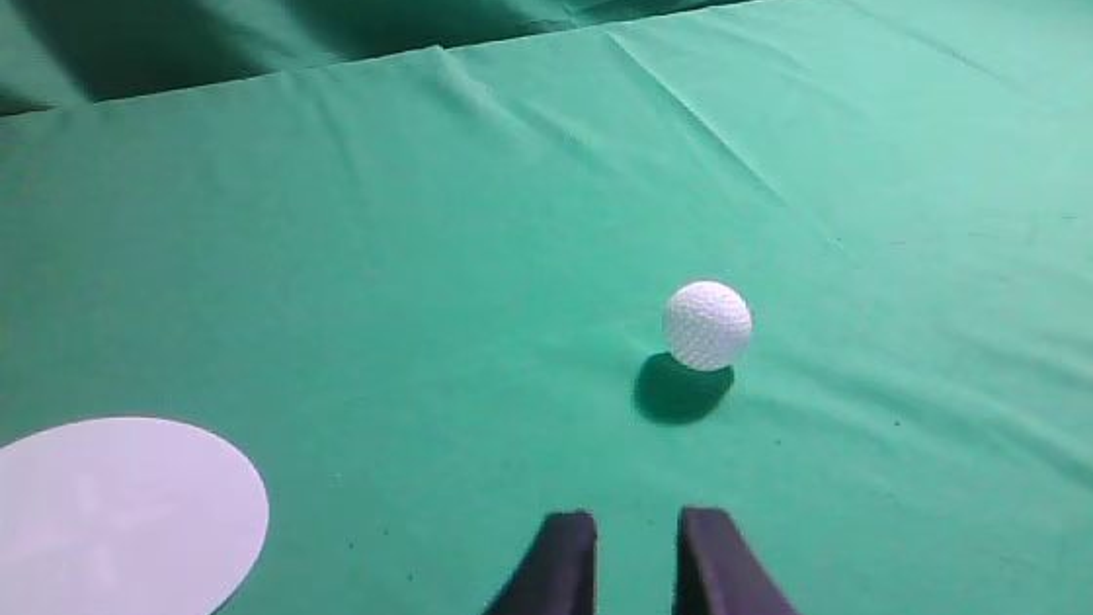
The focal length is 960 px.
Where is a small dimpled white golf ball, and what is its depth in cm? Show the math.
Location: (709, 325)
Edges: (664, 326), (752, 326)
Span in pixels = 752 - 664 = 88 px
Actual span ~ 3.8 cm
Distance = focal length * actual span / span in pixels = 960 * 3.8 / 88 = 41.5 cm
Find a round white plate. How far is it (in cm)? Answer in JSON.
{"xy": [131, 518], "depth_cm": 35.7}
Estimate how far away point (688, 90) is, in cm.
66.3
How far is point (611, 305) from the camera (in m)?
0.47
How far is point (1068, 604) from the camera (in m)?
0.34
